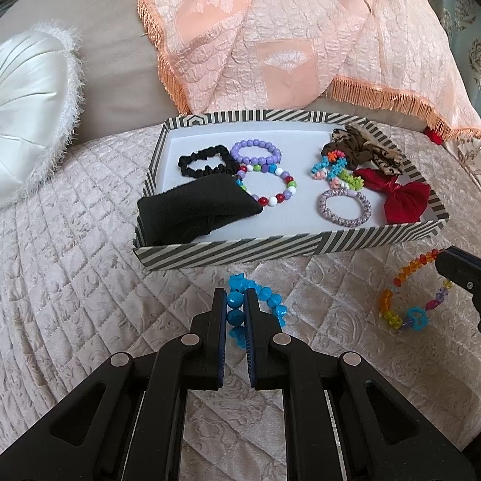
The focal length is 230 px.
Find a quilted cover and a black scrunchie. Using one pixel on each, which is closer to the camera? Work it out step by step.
Quilted cover: at (54, 291), depth: about 18.1 cm
Black scrunchie: at (231, 167), depth: about 25.0 cm
Compare the depths: 18.1 < 25.0
Answer: quilted cover
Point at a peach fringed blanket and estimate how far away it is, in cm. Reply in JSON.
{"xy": [224, 54], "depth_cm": 27.8}
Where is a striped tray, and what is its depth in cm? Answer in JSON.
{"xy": [195, 254], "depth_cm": 17.2}
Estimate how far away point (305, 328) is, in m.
0.158
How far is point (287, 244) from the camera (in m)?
0.171
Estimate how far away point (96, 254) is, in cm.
20.8
